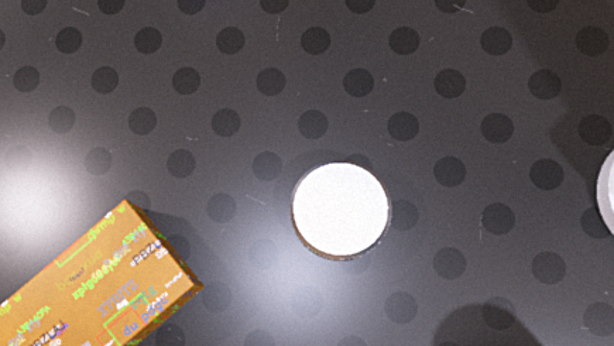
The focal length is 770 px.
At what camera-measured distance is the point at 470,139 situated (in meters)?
0.706

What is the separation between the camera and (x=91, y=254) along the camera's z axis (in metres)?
0.629

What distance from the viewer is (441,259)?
688mm

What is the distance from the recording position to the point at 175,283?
24.60 inches
